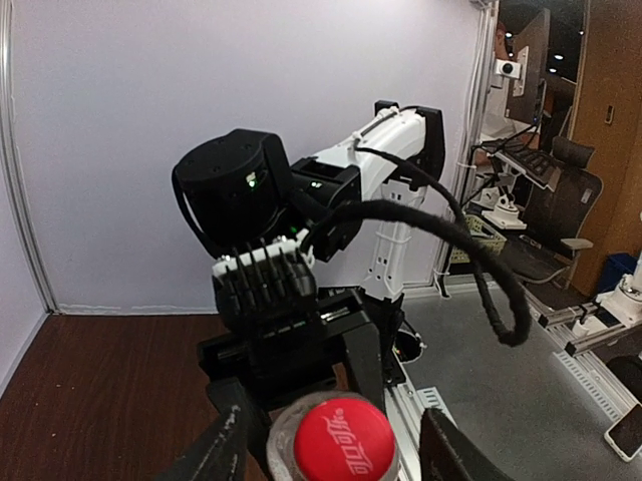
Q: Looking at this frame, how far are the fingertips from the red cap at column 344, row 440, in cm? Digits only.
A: 1.3
